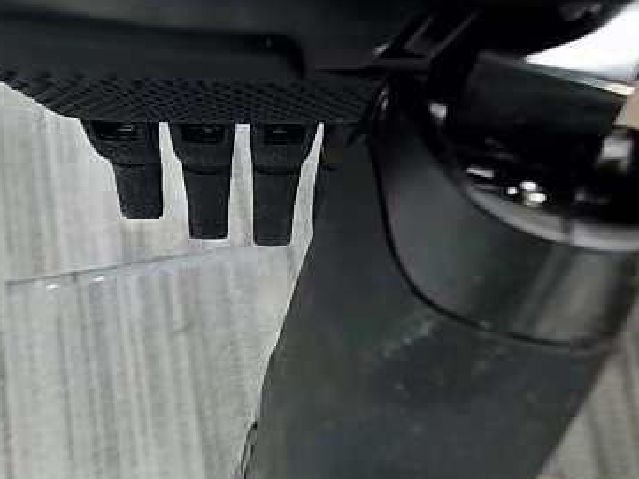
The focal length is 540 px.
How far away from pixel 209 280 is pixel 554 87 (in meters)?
0.49

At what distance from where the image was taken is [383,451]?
0.09m

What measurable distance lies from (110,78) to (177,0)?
2.2cm

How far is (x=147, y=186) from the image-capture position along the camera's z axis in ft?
0.48

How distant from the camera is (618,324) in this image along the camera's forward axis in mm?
71

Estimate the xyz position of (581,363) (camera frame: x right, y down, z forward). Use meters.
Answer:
(0.032, 0.015, 0.072)

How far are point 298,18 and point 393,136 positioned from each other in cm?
2.0

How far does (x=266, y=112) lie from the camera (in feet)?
0.28

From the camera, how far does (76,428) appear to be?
19.08 inches

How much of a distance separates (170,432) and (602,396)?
0.41m

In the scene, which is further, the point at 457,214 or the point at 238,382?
the point at 238,382

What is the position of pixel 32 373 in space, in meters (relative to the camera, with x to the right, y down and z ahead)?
(-0.271, 0.127, 0.486)

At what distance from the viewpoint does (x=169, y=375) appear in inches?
19.89

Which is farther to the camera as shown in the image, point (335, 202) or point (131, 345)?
point (131, 345)

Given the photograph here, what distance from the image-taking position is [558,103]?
65 mm

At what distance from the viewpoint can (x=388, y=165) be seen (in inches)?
2.79

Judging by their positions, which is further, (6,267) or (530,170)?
(6,267)

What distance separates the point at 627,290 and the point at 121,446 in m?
0.51

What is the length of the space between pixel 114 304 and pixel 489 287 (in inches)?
19.55

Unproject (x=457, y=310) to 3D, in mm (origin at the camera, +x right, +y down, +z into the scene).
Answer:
(17, 9, 70)

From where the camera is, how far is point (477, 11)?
0.198 feet
